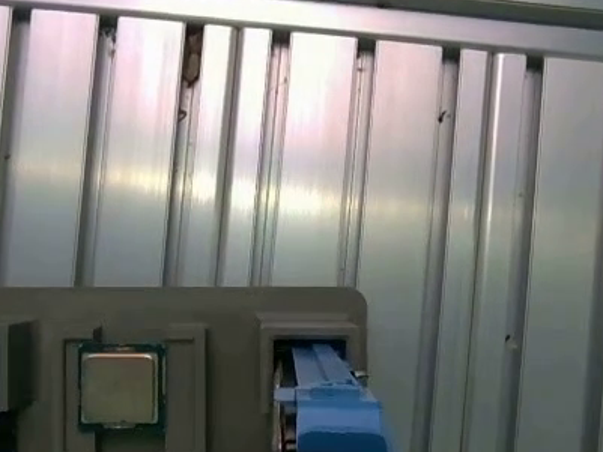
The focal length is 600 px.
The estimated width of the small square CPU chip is 0.034 m.
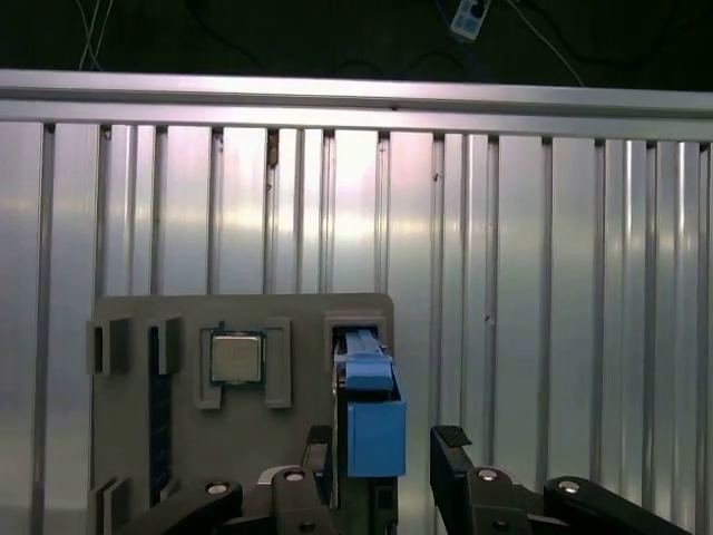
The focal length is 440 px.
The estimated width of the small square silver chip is 0.033 m.
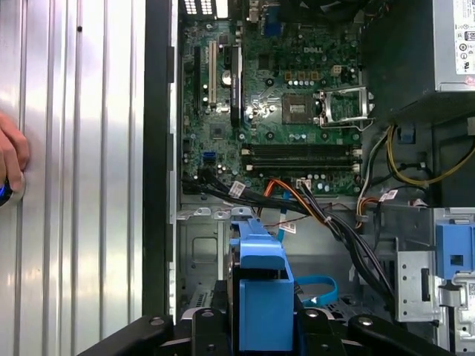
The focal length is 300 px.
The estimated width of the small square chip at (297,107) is 0.043 m.
